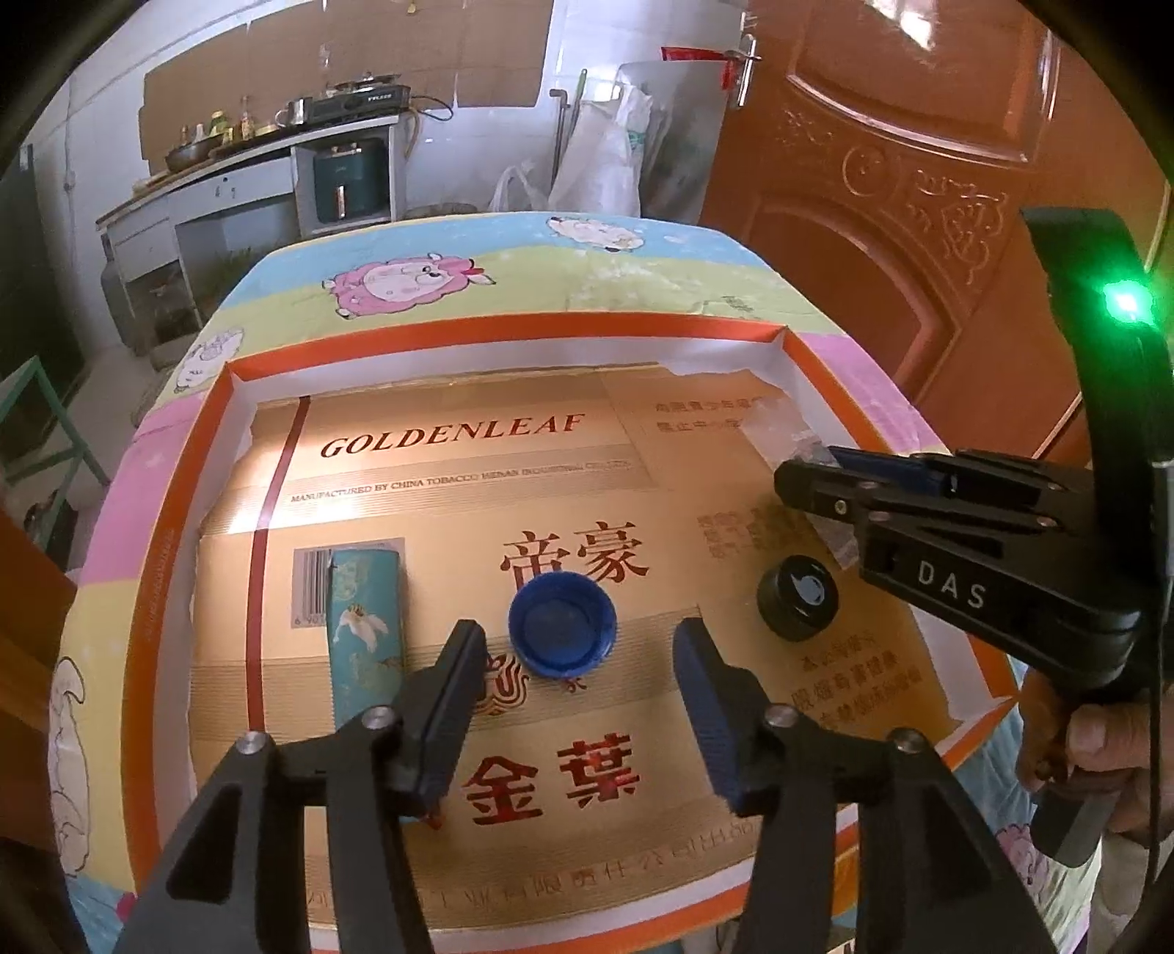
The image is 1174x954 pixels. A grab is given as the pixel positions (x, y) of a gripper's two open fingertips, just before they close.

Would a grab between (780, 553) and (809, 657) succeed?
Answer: Yes

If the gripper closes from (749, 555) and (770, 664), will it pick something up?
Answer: No

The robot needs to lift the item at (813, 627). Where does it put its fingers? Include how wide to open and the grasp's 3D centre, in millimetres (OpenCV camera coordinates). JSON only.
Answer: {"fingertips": [[754, 547], [832, 658]], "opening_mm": 51, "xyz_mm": [76, 32, 147]}

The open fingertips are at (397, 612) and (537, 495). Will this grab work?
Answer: No

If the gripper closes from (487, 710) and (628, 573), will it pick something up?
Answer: Yes

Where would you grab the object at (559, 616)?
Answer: [[475, 608], [644, 658]]

